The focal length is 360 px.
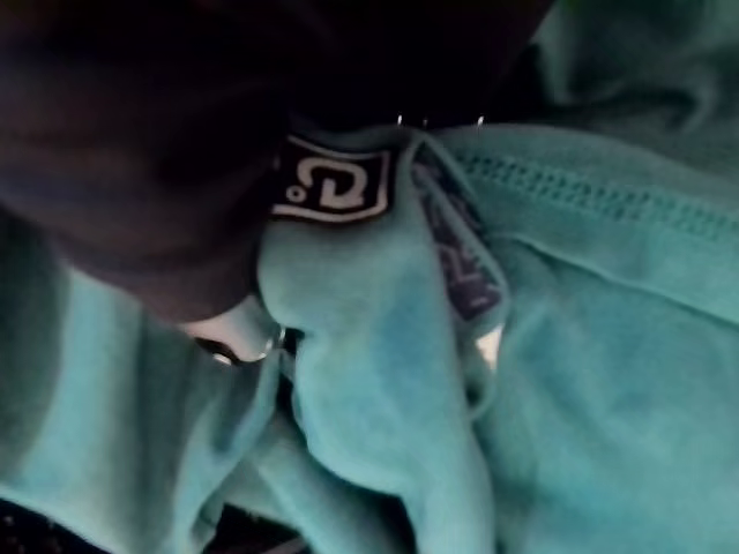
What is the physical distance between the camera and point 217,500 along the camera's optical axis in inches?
4.47

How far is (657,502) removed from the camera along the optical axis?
10.1 centimetres

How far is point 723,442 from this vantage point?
98 millimetres

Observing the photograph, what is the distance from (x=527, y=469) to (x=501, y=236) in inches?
2.67

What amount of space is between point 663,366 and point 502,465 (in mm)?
51

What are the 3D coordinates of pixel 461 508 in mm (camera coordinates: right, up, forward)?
(24, -51, 88)

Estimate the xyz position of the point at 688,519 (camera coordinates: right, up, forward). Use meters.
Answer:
(0.091, -0.062, 0.100)

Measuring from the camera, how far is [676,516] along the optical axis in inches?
3.95

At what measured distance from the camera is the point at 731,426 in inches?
3.88

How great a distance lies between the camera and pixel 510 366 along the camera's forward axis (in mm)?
104

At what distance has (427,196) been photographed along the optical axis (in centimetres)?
8.7

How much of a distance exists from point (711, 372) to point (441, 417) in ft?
0.25

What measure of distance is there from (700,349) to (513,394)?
0.05 metres

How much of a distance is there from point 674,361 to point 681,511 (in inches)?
1.69

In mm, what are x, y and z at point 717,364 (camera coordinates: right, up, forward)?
(96, -18, 97)

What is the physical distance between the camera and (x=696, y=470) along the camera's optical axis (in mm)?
99

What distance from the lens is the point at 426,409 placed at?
84 millimetres

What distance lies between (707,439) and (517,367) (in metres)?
0.05
